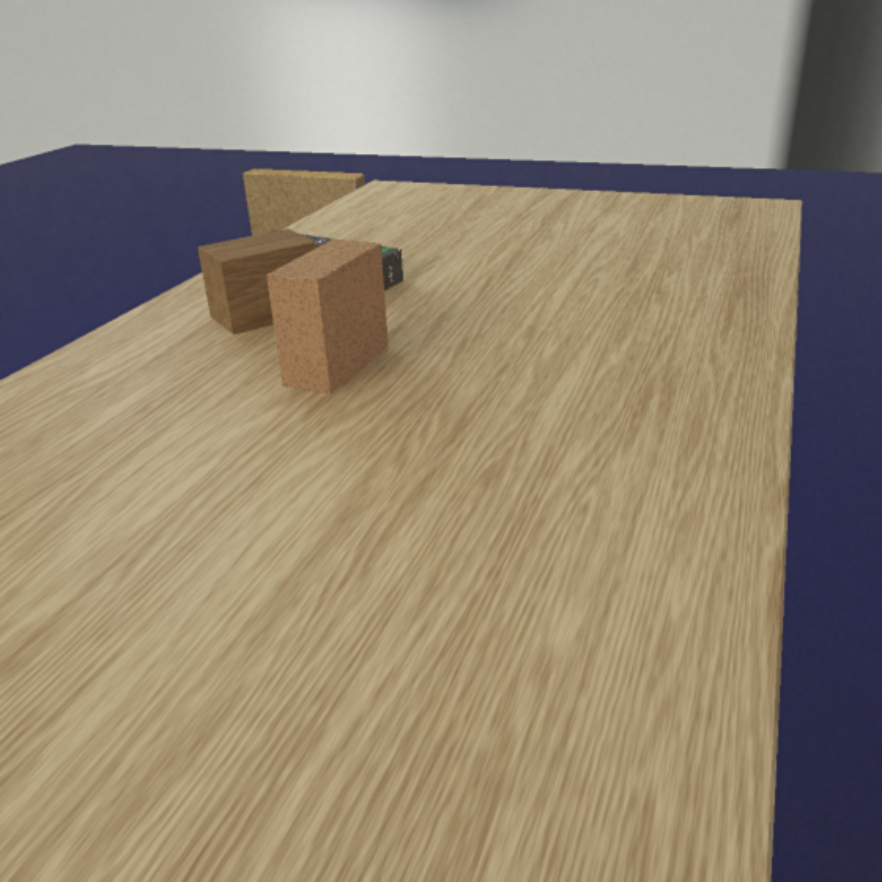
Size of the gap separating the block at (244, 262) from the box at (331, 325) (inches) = 3.2
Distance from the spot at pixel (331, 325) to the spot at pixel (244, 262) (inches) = 6.6
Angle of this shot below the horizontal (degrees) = 29
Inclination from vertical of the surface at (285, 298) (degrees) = 0
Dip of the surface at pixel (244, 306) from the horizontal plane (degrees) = 90
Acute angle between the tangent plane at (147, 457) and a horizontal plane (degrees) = 0
